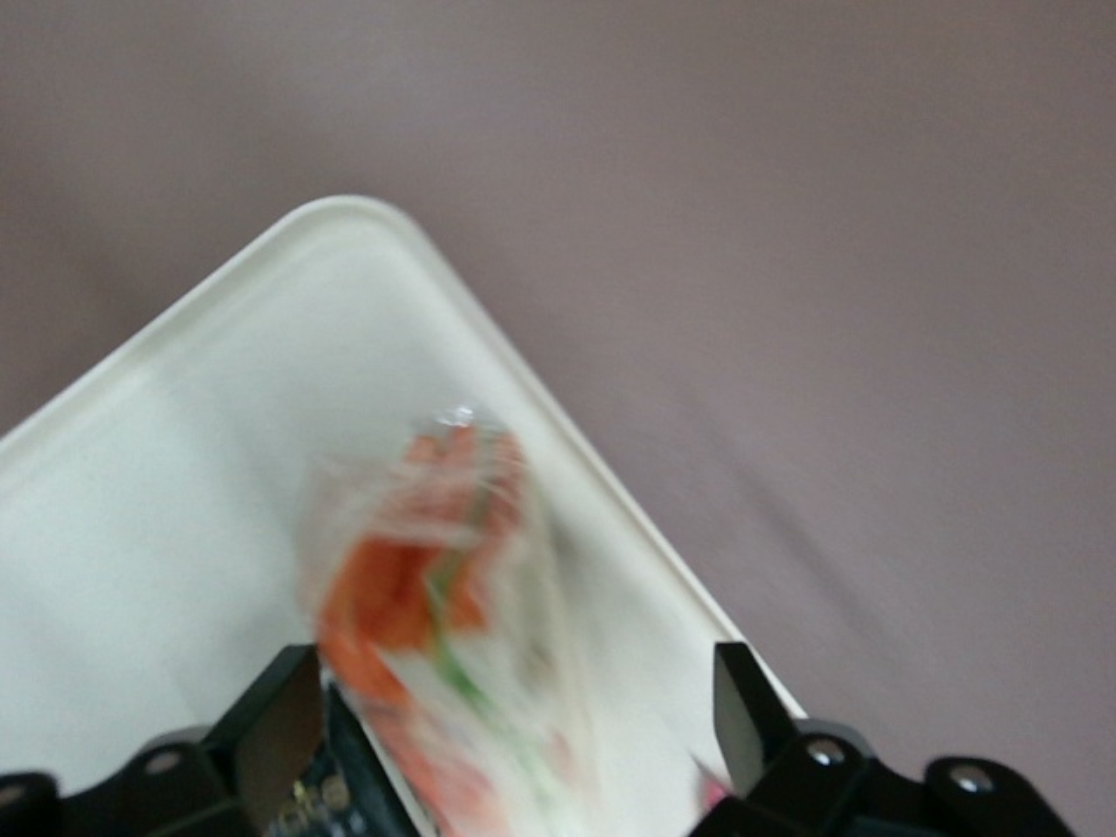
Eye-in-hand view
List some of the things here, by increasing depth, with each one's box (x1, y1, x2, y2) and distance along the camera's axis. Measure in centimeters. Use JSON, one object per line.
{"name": "clear plastic food bag", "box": [303, 410, 593, 837], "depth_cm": 18.4}
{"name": "white plastic tray", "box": [0, 197, 739, 837], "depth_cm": 24.9}

